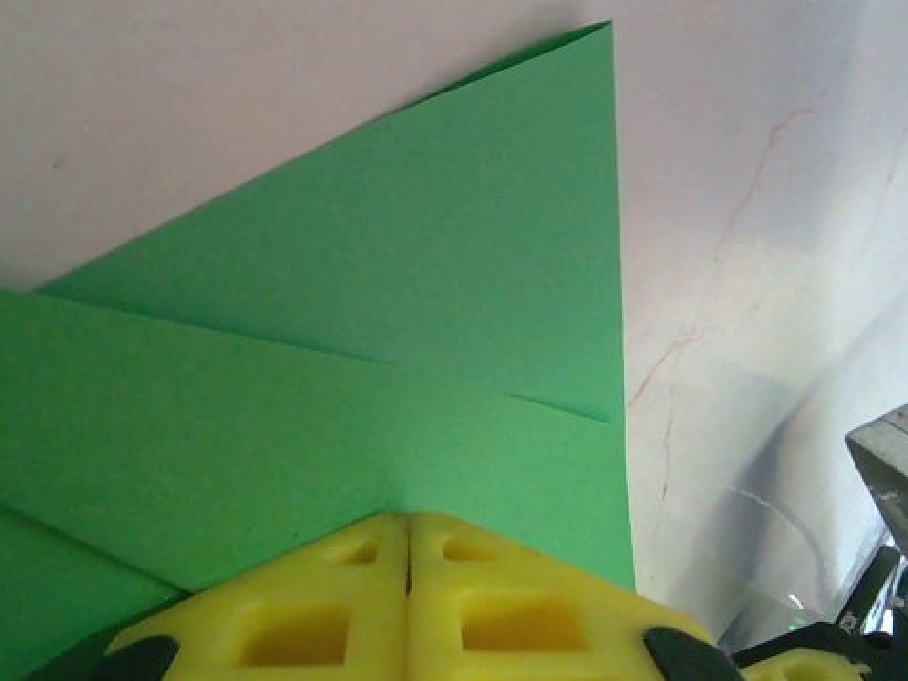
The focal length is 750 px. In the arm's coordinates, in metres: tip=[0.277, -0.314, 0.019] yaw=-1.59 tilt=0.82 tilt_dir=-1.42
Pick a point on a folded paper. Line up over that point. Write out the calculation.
Folded paper: pixel (359, 313)
Where the gripper would land: (396, 543)
Error right in the picture ≈ -0.006 m
Error up in the picture ≈ 0.034 m
Picture right, in the arm's axes = (cos(yaw), sin(yaw)) = (cos(-1.59), sin(-1.59)) = (-0.019, -1.000)
Picture up, in the arm's axes = (-sin(yaw), cos(yaw)) = (1.000, -0.019)
Move = error right × picture right + error up × picture up = -0.006 × (-0.019, -1.000) + 0.034 × (1.000, -0.019) = (0.034, 0.005) m
Goal = tip + move = (0.277, -0.314) + (0.034, 0.005) = (0.311, -0.309) m
Distance to move = √(0.034² + 0.005²) = 0.034 m
Lined up to begin with (within 0.02 m)? 0.034 ≥ 0.02, so no
